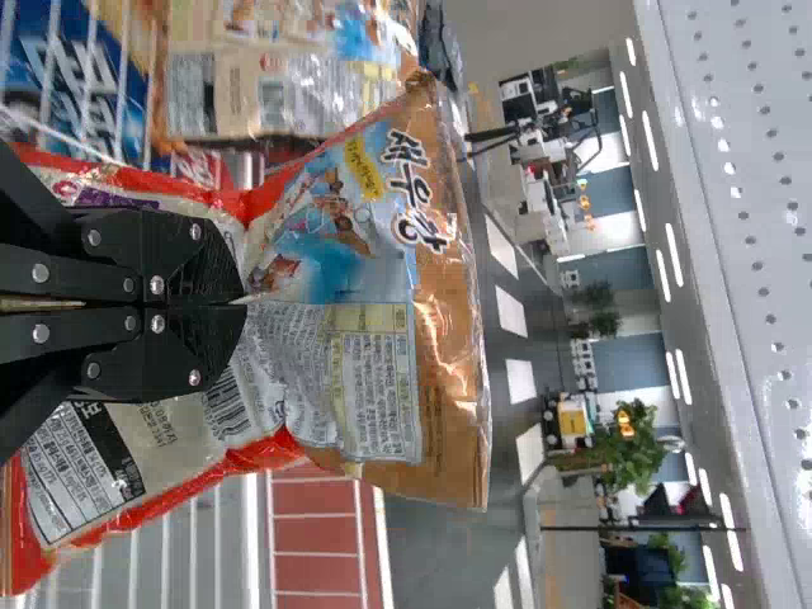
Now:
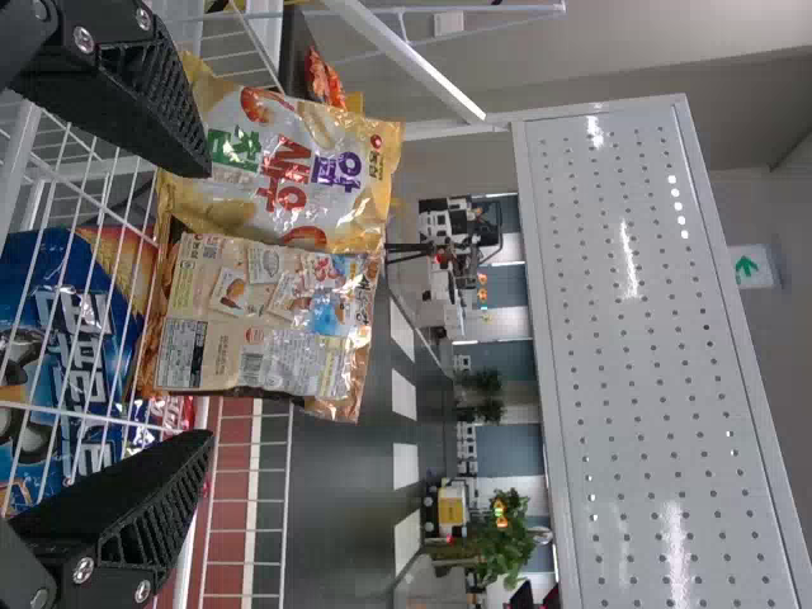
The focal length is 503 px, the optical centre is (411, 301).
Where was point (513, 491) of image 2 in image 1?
[637, 401]
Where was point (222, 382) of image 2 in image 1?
[241, 124]
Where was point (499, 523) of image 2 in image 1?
[625, 432]
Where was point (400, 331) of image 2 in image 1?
[500, 249]
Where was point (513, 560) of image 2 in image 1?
[643, 467]
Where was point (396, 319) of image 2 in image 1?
[494, 234]
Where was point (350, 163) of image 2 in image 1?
out of view
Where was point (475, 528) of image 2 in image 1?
[600, 439]
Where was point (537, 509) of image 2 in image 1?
[664, 419]
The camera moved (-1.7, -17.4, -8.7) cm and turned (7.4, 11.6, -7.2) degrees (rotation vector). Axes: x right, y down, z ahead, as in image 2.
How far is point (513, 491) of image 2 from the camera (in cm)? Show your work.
Match in image 1: (637, 401)
Lens distortion: small
Corrected for the turn = (637, 401) rotated by (-7.4, -11.6, 7.2) degrees = (512, 483)
Shift in y = 483 - 491 = -8 px, too small to triangulate
Estimated depth ≈ 725.6 cm
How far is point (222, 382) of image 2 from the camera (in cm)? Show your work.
Match in image 1: (241, 124)
Lens distortion: small
Corrected for the turn = (241, 124) rotated by (-7.4, -11.6, 7.2) degrees = (149, 155)
Shift in y = 155 - 382 = -227 px
Pixels from centre = 155 - 301 = -146 px
Depth = (focal length × move down - pixels from centre × move ahead) / shift = (503 × (-17.4) - (-146) × (-8.7)) / (-227) = (-8752.2 - 1270.2) / (-227) = -10022.4 / (-227) = 44.2 cm
